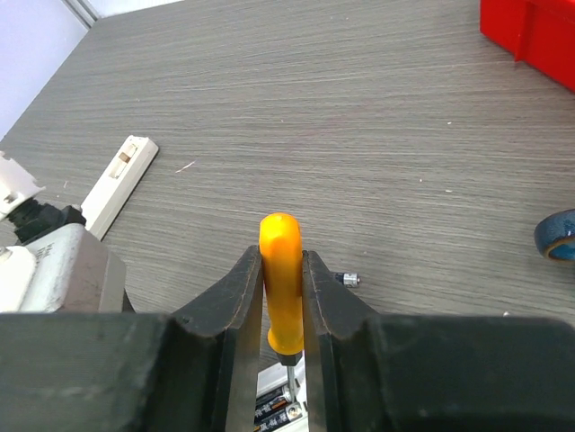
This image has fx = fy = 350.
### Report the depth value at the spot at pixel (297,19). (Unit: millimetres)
432 mm.

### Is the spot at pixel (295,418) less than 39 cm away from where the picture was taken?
Yes.

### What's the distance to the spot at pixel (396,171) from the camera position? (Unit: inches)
10.9 in.

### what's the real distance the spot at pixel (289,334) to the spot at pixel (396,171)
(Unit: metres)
0.173 m.

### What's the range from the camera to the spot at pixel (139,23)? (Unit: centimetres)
60.3 cm.

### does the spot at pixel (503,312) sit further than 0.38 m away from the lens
No.

